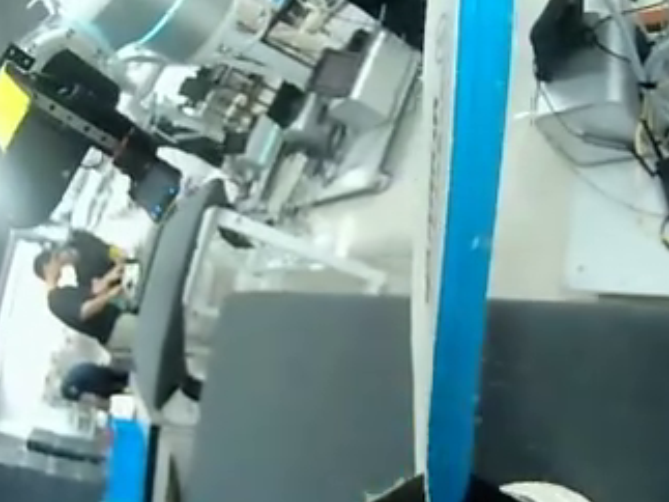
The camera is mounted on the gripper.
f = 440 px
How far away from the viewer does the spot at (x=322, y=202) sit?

224.1 cm

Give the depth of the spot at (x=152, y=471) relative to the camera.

118.6 cm

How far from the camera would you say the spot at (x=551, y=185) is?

109.0 cm

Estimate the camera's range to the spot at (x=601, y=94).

71.2 cm

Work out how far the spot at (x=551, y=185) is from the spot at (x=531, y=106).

35.8 cm

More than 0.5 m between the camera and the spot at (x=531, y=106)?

Yes

